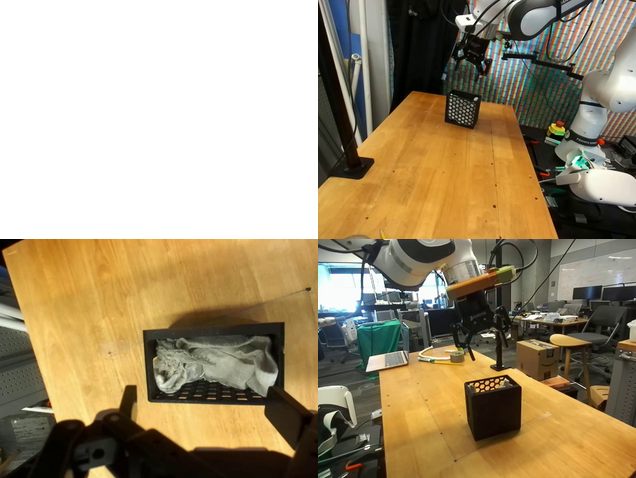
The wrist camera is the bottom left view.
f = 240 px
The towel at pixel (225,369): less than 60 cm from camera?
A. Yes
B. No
A
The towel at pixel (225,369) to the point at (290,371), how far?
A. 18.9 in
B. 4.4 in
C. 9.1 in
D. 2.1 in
B
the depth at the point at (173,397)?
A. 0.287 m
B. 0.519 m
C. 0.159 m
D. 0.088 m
A
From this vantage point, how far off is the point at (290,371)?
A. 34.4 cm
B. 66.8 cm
A
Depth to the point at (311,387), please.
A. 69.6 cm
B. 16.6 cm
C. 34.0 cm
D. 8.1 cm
C
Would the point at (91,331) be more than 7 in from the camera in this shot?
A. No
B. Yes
B
